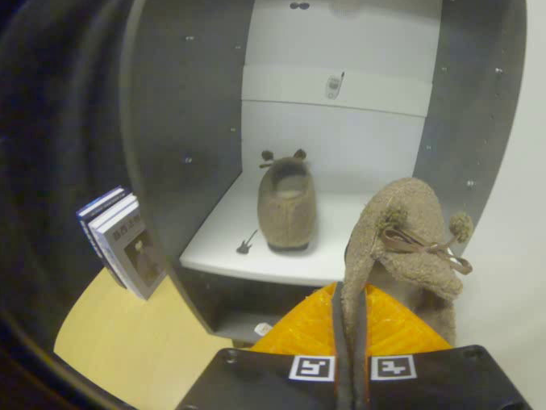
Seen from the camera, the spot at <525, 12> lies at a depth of 8.3 cm.
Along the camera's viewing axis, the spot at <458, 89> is 25.6 cm out.
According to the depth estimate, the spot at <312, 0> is 33.4 cm from the camera.
